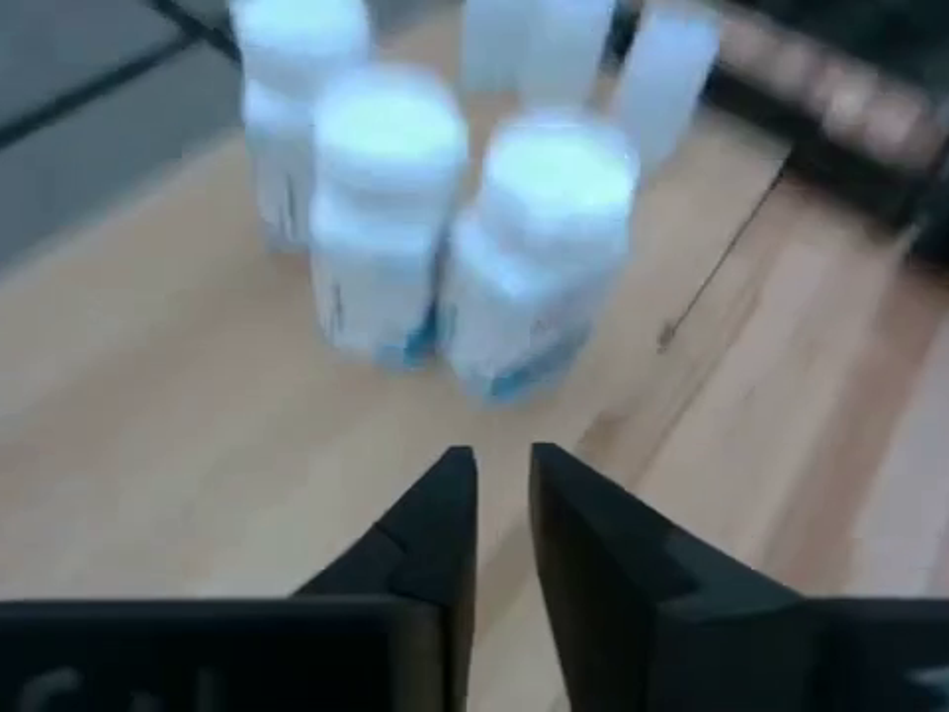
the white bottle at (x=392, y=137) z distance from camera	6.7 inches
the white bottle at (x=392, y=137) to the small bottle at (x=675, y=48) dist	5.7 inches
the white bottle at (x=392, y=137) grip opening	1.5 inches
